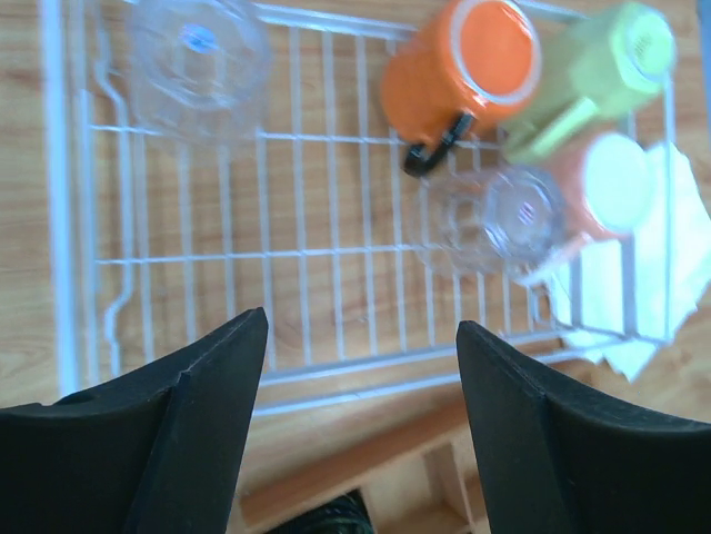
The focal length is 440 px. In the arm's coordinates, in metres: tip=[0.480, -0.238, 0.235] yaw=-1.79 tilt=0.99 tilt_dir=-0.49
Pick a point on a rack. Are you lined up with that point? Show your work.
Rack: at (333, 250)
Going straight down, the gripper lands at: (263, 307)
Error right in the image ≈ 0.058 m
Error up in the image ≈ 0.050 m
Image right, in the arm's axes = (cos(yaw), sin(yaw)) = (cos(-1.79), sin(-1.79)) = (-0.217, -0.976)
Image up, in the arm's axes = (-sin(yaw), cos(yaw)) = (0.976, -0.217)
Move = error right * image right + error up * image up = 0.058 * (-0.217, -0.976) + 0.050 * (0.976, -0.217) = (0.036, -0.067) m
New position = tip + move = (0.480, -0.238) + (0.036, -0.067) = (0.516, -0.305) m
Distance to move = sqrt(0.036^2 + (-0.067)^2) = 0.076 m
Lined up (within 0.02 m)? 0.076 >= 0.02, so no
